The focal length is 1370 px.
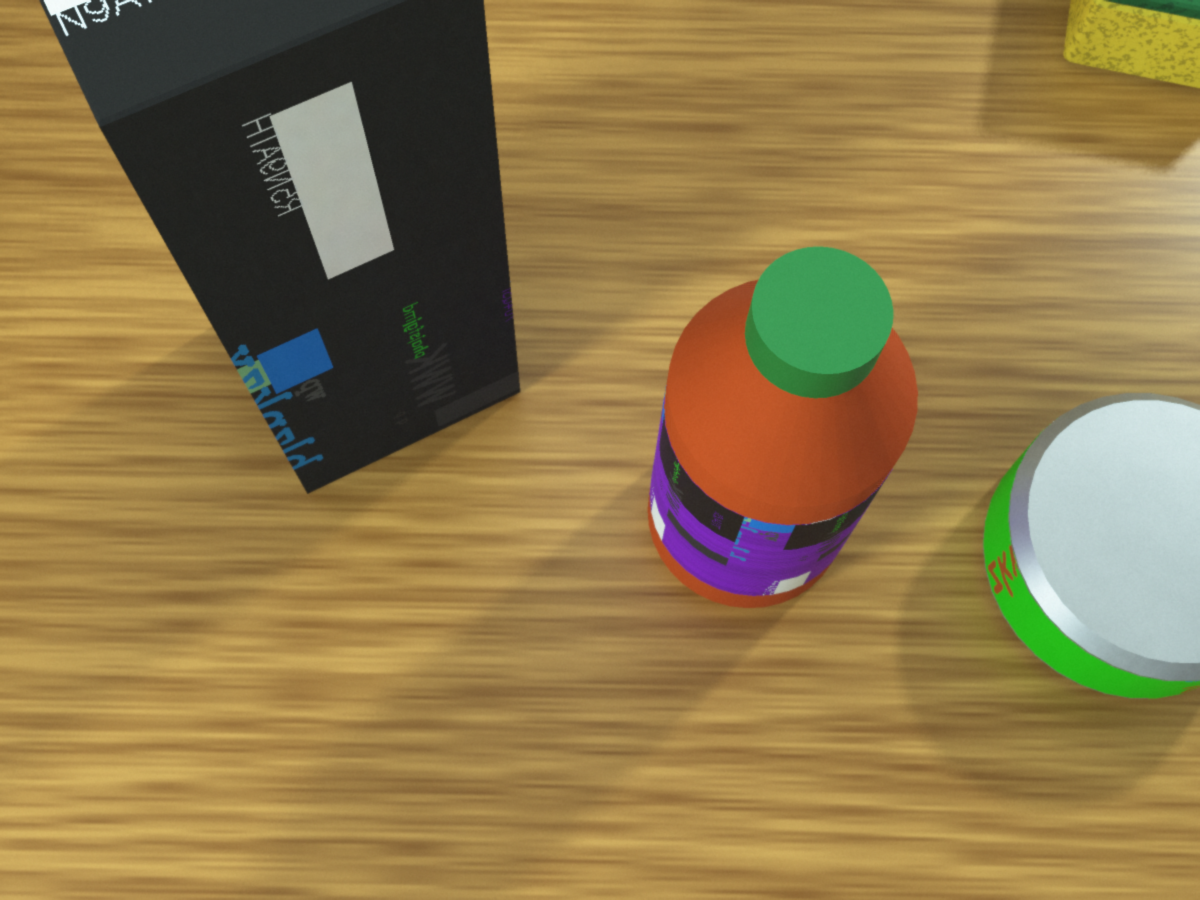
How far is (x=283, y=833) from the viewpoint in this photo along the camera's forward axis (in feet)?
1.259

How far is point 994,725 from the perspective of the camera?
0.398 meters

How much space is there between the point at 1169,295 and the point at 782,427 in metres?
0.209

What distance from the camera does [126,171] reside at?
24.8 centimetres

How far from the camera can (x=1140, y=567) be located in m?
0.379

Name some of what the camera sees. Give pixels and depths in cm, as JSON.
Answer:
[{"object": "bottle", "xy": [778, 428], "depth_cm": 30.6}]

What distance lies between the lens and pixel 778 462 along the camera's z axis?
0.311 meters

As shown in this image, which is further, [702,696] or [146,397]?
[146,397]

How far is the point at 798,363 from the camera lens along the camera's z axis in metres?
0.285

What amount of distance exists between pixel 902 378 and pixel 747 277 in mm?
135

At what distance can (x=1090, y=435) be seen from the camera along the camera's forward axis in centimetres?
39.2

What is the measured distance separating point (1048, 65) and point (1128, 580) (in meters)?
0.199

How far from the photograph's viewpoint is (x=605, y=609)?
0.408 meters

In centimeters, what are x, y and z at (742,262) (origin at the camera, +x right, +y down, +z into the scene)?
(4.7, -6.2, 45.0)

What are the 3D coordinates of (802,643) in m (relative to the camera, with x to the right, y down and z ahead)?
(0.060, 0.057, 0.405)

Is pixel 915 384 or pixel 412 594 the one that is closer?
pixel 915 384

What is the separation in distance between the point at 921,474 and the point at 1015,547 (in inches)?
1.90

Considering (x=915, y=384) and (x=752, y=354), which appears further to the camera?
(x=915, y=384)
